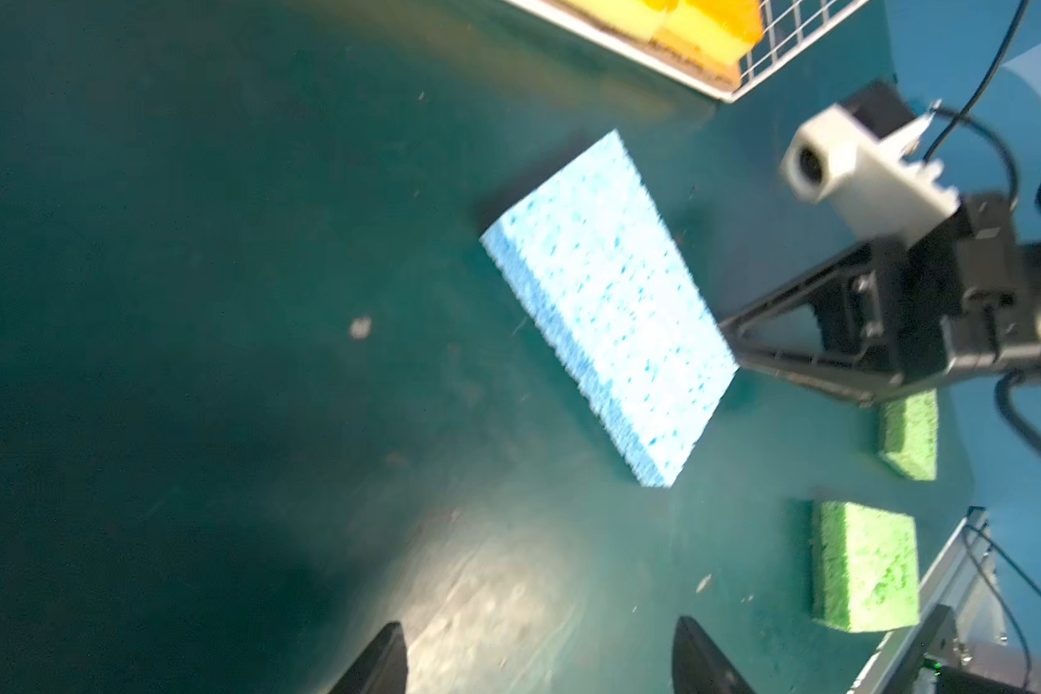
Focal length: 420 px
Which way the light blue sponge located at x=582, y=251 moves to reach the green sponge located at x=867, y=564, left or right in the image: right.
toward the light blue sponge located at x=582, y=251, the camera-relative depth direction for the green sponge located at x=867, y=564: closer
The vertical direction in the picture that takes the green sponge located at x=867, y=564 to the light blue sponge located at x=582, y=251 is up.
